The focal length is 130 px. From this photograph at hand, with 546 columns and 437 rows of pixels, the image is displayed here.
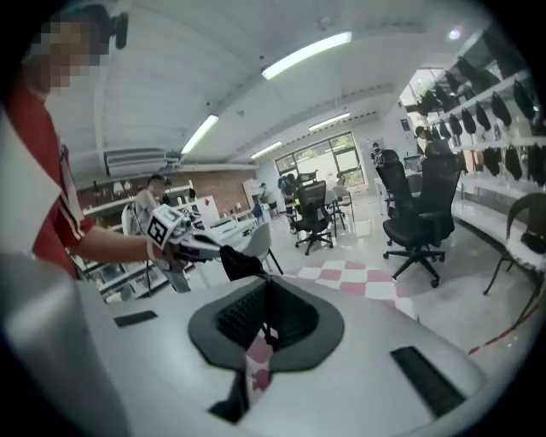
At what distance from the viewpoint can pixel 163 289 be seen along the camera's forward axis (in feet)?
6.018

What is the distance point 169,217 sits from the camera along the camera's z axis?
25.7 centimetres

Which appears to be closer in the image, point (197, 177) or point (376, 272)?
point (376, 272)

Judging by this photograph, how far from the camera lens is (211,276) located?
2.092 metres

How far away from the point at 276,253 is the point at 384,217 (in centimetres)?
223.8

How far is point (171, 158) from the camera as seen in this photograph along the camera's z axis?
2619mm

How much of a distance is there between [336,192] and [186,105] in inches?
133.84

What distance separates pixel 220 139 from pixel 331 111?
3.061 m

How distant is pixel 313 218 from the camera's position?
1761 mm

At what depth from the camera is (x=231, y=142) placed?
3496mm

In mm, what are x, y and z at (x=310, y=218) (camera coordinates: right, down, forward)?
(550, 83, 1775)

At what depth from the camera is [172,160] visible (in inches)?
105.36

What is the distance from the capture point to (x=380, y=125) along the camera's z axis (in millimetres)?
3155

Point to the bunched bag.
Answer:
[241, 260]

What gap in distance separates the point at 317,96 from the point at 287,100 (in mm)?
756

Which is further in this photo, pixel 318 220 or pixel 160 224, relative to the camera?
pixel 318 220

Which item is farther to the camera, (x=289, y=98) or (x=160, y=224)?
(x=289, y=98)

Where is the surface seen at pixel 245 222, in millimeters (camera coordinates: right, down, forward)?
(-358, 123, 1680)
